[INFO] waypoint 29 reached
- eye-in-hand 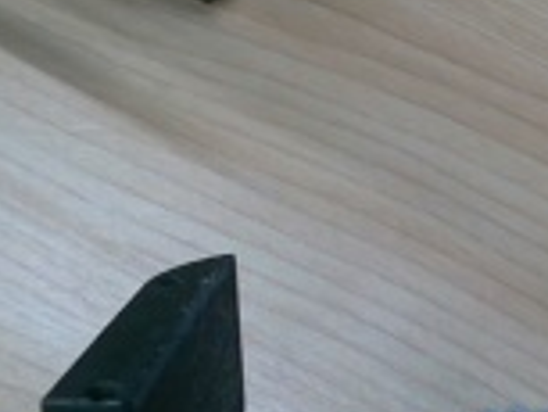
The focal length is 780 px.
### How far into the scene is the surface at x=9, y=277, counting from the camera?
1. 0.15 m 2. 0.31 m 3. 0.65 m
1

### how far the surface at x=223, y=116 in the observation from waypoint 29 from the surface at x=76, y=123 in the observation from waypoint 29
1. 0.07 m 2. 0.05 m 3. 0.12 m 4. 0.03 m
4

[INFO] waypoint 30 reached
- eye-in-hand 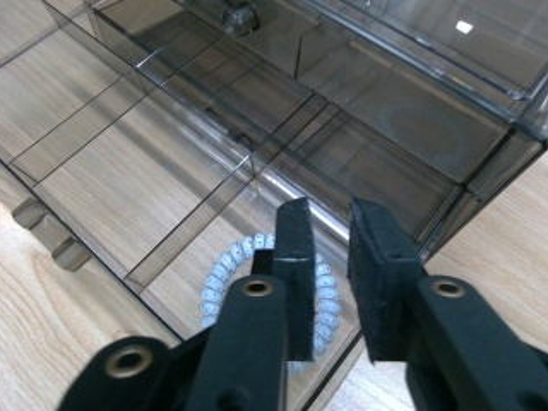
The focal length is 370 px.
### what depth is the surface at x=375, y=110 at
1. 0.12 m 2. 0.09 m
1

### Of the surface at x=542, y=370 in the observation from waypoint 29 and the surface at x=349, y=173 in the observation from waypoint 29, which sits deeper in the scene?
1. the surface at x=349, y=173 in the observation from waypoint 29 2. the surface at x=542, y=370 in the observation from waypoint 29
1

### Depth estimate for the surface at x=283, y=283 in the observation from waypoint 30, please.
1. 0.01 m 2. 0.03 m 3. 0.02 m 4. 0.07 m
4

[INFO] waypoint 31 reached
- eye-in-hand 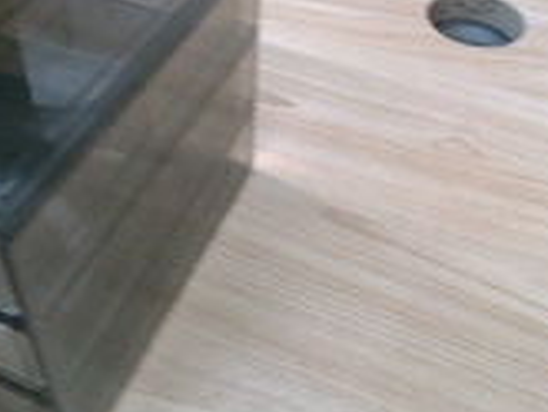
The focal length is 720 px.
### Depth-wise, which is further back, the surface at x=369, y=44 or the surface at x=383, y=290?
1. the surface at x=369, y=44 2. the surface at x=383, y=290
1

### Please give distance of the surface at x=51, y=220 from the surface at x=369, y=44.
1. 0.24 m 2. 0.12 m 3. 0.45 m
1

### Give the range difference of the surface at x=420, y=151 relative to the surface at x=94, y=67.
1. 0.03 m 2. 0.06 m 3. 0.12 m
3

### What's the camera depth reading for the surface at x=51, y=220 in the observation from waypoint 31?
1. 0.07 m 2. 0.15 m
2

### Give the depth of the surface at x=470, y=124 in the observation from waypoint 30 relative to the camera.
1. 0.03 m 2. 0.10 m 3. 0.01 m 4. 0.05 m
2

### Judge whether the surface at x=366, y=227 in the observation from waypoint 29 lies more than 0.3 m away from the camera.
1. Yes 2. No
2

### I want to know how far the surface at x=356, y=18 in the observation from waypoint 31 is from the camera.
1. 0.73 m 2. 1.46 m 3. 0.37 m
3

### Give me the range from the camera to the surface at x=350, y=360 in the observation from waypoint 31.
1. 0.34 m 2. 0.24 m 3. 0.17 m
2

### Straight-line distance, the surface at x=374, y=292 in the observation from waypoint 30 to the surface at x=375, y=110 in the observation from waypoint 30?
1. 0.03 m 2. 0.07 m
2

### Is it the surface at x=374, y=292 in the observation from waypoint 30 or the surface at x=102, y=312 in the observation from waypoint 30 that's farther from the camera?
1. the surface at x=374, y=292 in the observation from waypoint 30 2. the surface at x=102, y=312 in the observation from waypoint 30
2

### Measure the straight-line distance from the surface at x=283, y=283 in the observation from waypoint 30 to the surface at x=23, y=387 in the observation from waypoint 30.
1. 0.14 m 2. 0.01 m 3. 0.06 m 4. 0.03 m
1

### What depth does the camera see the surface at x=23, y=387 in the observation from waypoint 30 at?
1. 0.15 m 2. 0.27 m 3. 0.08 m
1

